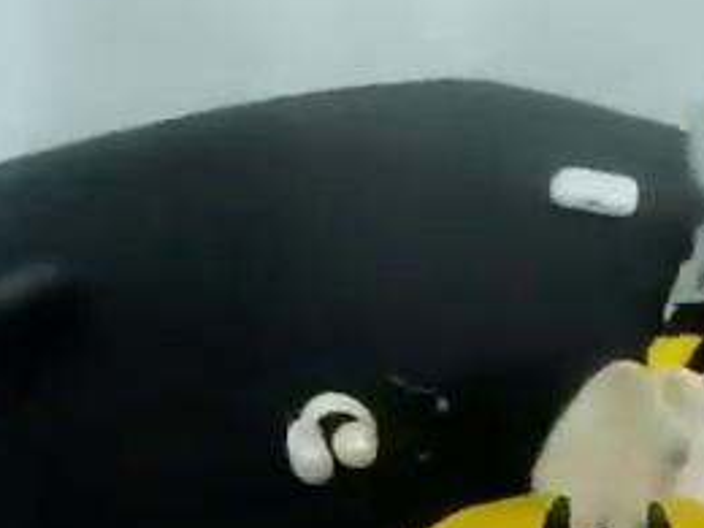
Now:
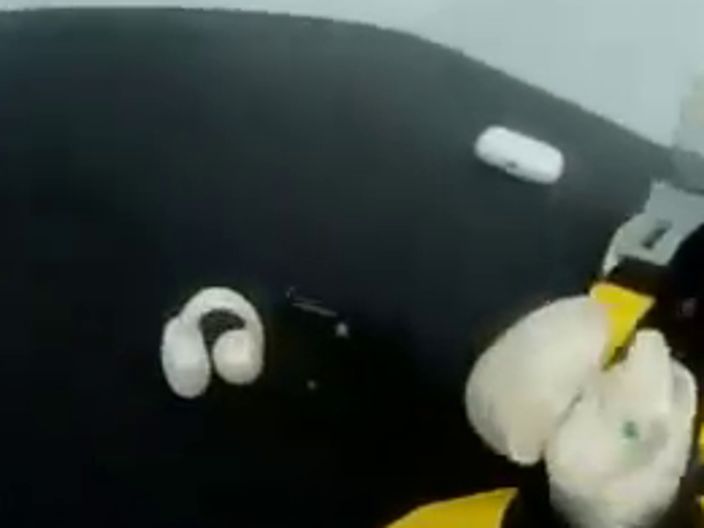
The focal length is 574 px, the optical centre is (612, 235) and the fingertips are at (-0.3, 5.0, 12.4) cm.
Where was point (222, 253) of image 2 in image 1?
[322, 350]
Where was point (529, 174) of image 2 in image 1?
[608, 210]
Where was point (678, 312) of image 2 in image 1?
out of view
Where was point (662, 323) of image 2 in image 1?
out of view
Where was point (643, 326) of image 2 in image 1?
[690, 365]
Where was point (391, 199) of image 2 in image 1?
[476, 264]
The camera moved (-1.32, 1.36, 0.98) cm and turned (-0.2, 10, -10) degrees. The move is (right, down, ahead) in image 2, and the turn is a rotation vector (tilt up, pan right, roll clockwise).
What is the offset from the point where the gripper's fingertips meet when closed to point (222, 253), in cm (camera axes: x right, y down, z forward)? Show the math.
Same point in image 1: (322, 350)
Lens distortion: too large to triangulate
Depth ≈ 16.0 cm
Right of the camera ≈ -13.1 cm
Down from the camera ≈ 0.6 cm
From the fingertips = (right, down, depth) − fingertips = (-13.1, 0.6, 16.0) − (-0.3, 5.0, 12.4) = (-12.8, -4.4, 3.6) cm
If I closed now, would that point be between the fingertips? no
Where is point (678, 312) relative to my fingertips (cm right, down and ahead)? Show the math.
Same point in image 1: out of view, so can't triangulate
Depth ≈ 21.6 cm
Right of the camera = (x − centre x) × depth ÷ focal length = (678 − 612) × 21.6 ÷ 574 = 2.5 cm
Down from the camera = (y − centre y) × depth ÷ focal length = (312 − 235) × 21.6 ÷ 574 = 2.9 cm
From the fingertips = (right, down, depth) − fingertips = (2.5, 2.9, 21.6) − (-0.3, 5.0, 12.4) = (2.8, -2.1, 9.2) cm
If I closed now, would that point be between the fingertips? no
